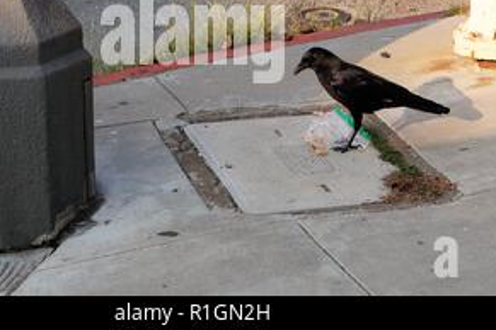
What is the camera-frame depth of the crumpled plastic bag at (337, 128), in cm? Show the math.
Edges: (304, 134), (368, 133)
Physical span parallel to the image plane ≈ 27.6 cm
Span in pixels = √((368 − 304)² + (134 − 133)²) = 64 px
Focal length ≈ 2560 px
Distance from the camera = focal length × physical span ÷ span in pixels = 2560 × 27.6 ÷ 64 = 1104.0 cm
